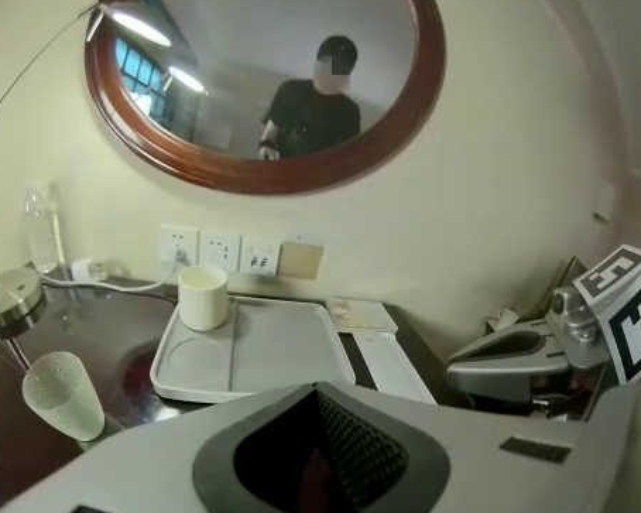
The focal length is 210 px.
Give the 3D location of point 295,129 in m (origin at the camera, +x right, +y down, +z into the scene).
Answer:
(-0.048, -0.258, 0.399)

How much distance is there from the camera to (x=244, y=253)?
47.7 centimetres

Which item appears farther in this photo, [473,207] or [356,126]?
[473,207]

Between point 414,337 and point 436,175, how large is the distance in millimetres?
439

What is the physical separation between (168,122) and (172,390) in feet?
1.532

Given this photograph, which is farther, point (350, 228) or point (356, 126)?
point (350, 228)

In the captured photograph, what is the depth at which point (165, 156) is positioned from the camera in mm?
339

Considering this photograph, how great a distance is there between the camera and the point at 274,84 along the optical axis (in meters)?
0.355

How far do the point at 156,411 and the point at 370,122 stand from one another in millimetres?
643

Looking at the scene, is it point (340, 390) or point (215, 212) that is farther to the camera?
point (215, 212)

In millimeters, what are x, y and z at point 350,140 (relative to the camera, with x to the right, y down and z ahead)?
(66, -250, 431)

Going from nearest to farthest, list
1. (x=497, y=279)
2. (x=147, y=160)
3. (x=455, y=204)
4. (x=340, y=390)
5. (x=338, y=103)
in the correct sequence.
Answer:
(x=340, y=390)
(x=147, y=160)
(x=338, y=103)
(x=455, y=204)
(x=497, y=279)

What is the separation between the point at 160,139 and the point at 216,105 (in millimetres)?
126

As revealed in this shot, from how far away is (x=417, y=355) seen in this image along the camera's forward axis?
1.494ft

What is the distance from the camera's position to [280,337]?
388 mm

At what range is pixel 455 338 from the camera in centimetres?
88.8

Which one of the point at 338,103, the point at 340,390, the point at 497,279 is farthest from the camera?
the point at 497,279

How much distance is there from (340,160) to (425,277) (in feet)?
1.527

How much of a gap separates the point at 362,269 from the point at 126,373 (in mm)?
562

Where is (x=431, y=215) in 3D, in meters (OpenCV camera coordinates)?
(0.316, -0.121, 0.571)

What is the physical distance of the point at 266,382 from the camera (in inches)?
11.41

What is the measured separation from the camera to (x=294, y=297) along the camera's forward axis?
562mm

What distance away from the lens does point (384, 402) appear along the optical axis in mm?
81
